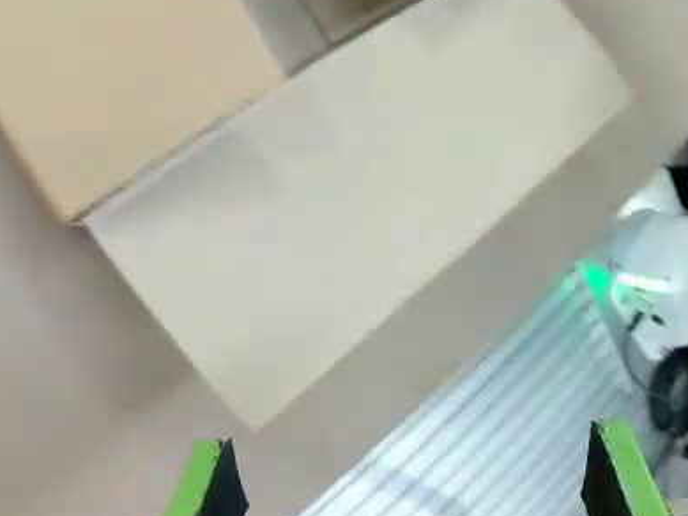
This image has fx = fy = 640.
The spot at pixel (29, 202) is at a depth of 367 millimeters.
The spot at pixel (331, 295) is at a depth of 323 millimeters.
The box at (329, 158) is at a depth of 339 millimeters.
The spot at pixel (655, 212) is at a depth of 783 millimeters.
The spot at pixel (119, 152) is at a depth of 278 millimeters.
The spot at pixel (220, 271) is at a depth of 310 millimeters.
